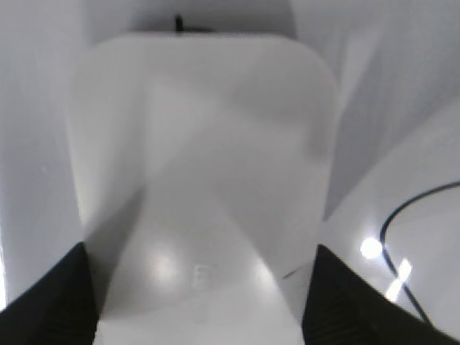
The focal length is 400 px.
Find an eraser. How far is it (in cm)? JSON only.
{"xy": [201, 163], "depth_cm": 9.4}
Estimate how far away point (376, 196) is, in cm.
12.5
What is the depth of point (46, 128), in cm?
12.1
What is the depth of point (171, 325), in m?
0.119
